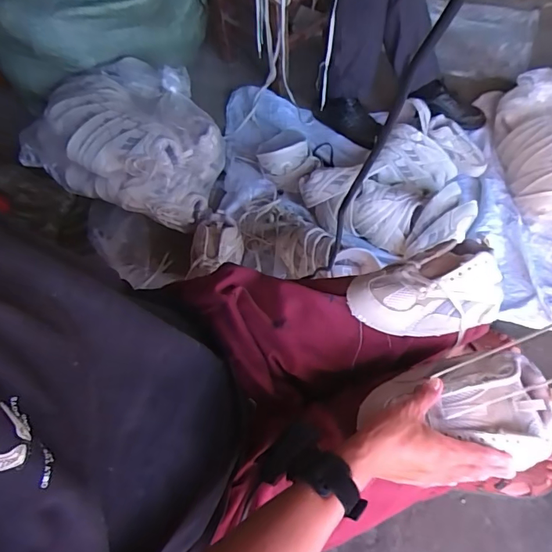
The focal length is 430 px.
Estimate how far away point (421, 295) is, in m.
0.52
